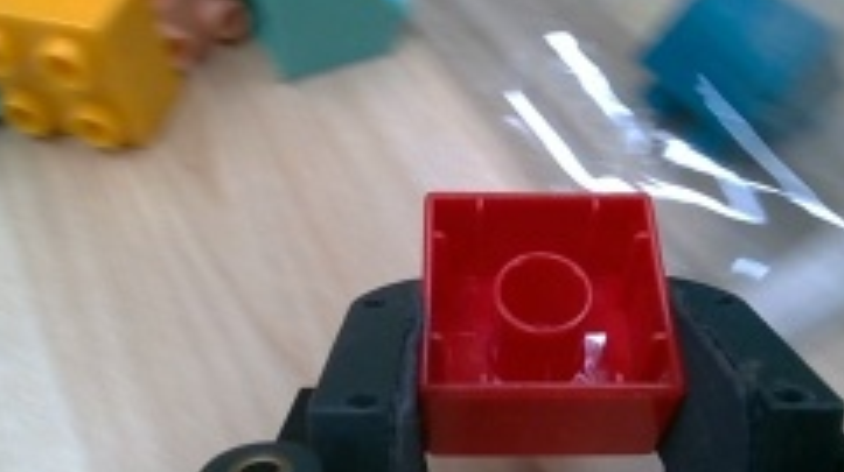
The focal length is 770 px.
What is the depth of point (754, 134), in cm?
16.3
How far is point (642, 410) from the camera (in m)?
0.088
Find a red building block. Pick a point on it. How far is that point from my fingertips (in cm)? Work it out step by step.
Where the fingertips would meet: pixel (539, 331), depth ≈ 11.2 cm
Red building block: pixel (548, 372), depth ≈ 9.3 cm
Forward = object depth - fingertip depth = 9.3 - 11.2 = -1.9 cm
Right of the fingertips ≈ 0.0 cm
Down from the fingertips ≈ 0.4 cm
Straight-line distance = √(forward² + right² + down²) = √((-1.9)² + 0.0² + 0.4²) = 1.9 cm
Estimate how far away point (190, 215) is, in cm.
15.5
